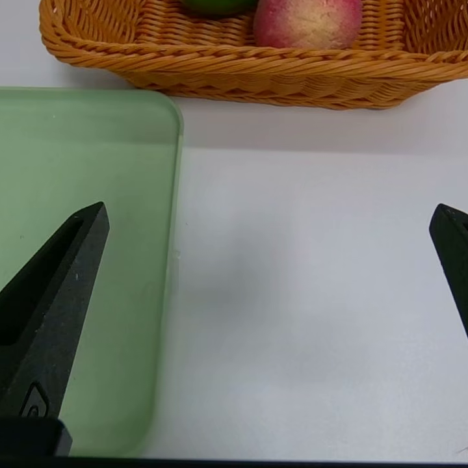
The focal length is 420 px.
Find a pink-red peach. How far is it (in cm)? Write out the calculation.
Position in the image: (296, 23)
Opposite edges: (254, 24), (360, 24)
Apparent span = 360 − 254 = 106 px
Real span ≈ 7.4 cm
Distance from the camera = focal length × real span / apparent span = 420 × 7.4 / 106 = 29.3 cm
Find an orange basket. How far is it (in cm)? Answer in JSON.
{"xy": [287, 75], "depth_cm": 26.4}
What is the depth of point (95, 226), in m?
0.117
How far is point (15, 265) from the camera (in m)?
0.310
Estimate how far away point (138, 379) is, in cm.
28.2
